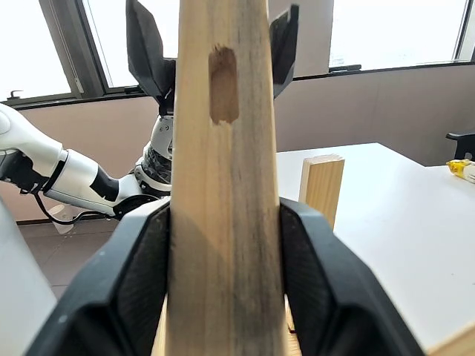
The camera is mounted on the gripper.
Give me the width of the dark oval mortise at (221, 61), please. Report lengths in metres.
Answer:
0.011 m
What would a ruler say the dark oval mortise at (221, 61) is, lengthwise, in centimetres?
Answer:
3.2 cm
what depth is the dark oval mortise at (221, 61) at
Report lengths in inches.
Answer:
3.7 in
